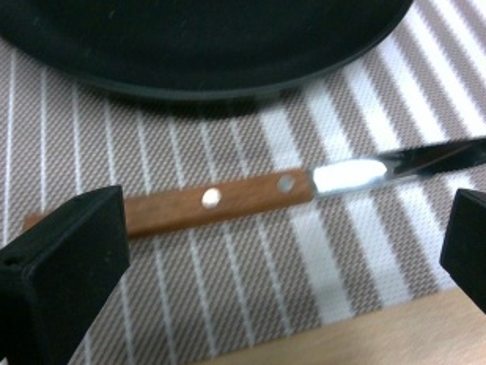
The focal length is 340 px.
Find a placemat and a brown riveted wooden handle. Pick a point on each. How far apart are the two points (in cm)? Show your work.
Placemat: pixel (231, 285), depth: about 11.9 cm
Brown riveted wooden handle: pixel (165, 211), depth: about 11.6 cm
Offset across the image: about 3.4 cm
Depth offset = 11.9 - 11.6 = 0.3 cm
Distance = sqrt(offset across the image^2 + depth offset^2) = sqrt(3.4^2 + 0.3^2) = 3.4 cm
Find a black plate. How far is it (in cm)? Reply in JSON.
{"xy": [156, 49], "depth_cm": 15.4}
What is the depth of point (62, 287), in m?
0.064
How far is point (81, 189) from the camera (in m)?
0.129
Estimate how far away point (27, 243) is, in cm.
6.2
